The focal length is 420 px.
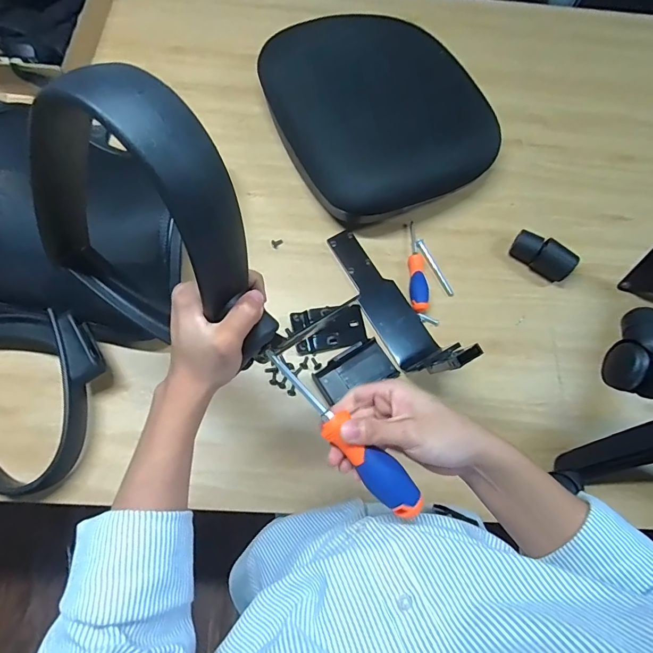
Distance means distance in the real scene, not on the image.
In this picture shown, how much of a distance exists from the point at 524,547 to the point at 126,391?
1.924 ft

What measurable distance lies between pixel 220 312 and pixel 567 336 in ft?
2.185

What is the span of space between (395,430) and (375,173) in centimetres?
59.1

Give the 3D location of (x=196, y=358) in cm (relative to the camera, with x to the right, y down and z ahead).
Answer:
(-10.0, 2.5, 32.3)

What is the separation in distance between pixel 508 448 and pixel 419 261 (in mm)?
473

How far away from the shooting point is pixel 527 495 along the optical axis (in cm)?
34.9

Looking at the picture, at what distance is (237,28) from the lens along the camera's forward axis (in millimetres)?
1004

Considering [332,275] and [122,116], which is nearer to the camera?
[122,116]

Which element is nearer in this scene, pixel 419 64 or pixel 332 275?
pixel 332 275

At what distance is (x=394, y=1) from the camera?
1.117 meters

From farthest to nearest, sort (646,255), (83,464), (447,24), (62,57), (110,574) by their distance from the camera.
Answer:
1. (447,24)
2. (62,57)
3. (646,255)
4. (83,464)
5. (110,574)

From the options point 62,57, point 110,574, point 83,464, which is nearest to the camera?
point 110,574

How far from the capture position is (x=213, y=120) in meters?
0.876

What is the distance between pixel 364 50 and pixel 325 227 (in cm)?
36.9

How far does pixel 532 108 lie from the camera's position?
1.060 meters

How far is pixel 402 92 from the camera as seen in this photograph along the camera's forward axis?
2.736ft

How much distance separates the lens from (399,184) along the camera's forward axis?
2.614ft

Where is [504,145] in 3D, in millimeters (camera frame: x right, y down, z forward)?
(365, -369, 856)

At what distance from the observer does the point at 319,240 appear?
2.594 ft

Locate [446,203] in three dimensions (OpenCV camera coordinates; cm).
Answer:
(23.8, -24.4, 82.9)

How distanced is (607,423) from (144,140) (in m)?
0.787

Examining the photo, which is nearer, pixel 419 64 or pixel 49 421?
pixel 49 421

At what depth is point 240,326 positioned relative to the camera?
12.13 inches
